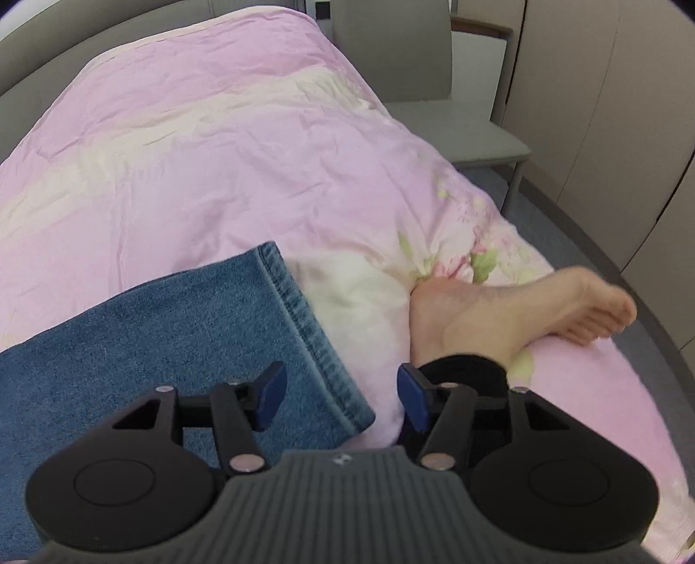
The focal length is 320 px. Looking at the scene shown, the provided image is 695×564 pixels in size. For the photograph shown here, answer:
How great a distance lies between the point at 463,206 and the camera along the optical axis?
0.354 m

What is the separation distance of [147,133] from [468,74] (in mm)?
1185

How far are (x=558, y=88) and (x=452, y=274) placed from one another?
4.035 ft

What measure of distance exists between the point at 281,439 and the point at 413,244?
21.5 cm

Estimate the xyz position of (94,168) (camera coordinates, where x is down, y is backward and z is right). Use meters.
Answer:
(-0.201, -0.377, -0.412)

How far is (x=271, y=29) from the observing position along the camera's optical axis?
1.859ft

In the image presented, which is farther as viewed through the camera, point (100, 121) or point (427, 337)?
point (100, 121)

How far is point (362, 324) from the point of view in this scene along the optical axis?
0.762ft

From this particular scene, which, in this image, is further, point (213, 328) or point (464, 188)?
point (464, 188)

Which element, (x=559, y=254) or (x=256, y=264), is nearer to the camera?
(x=256, y=264)

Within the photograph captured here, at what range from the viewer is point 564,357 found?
25.0cm

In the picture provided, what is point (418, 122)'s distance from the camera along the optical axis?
0.809 meters

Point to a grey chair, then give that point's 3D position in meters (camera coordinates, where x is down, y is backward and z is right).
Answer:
[435,109], at (-0.575, -0.877, 0.273)

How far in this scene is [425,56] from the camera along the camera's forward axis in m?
0.794

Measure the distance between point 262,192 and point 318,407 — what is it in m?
0.227

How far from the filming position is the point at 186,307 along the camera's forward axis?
235 mm

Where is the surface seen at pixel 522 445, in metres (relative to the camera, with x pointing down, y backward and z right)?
(0.033, -0.057, 0.038)

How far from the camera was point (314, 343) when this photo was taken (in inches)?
8.30
